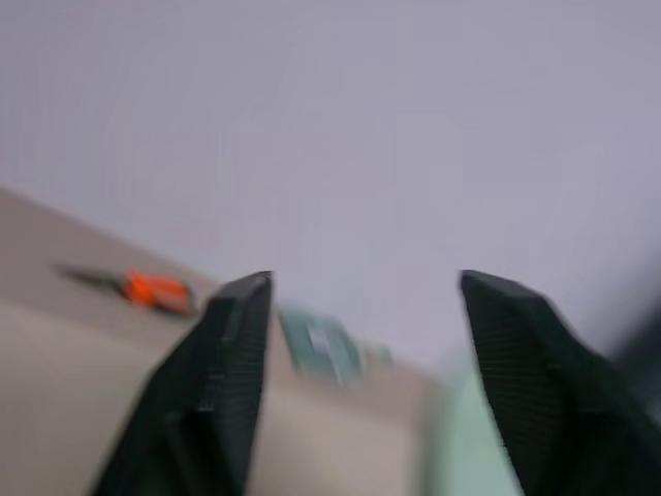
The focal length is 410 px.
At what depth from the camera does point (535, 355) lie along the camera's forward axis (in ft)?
0.226

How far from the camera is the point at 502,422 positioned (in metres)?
0.080

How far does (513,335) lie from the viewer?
7.6 cm

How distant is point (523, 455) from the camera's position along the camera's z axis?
0.073 m

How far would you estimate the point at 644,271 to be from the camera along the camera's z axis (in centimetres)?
83.2

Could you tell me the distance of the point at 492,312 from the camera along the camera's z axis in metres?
0.086

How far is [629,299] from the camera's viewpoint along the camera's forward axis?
0.868m
